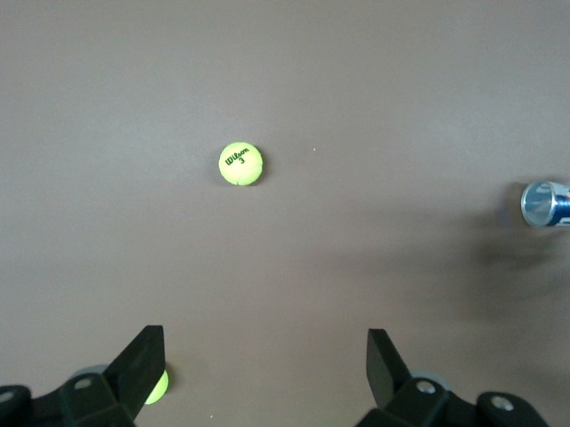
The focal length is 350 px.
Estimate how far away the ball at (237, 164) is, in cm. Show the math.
Actual span ≈ 6.8 cm
Edge pixels: (218, 164), (262, 164)
Apparent span = 262 - 218 = 44 px
Distance = focal length * actual span / apparent span = 350 * 6.8 / 44 = 54.1 cm
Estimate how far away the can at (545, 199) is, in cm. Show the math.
Actual span ≈ 7.4 cm
Edge pixels: (545, 181), (545, 226)
Apparent span = 226 - 181 = 45 px
Distance = focal length * actual span / apparent span = 350 * 7.4 / 45 = 57.6 cm
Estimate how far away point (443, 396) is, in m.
0.100
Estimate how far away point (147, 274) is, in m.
0.613
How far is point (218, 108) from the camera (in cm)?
57.4
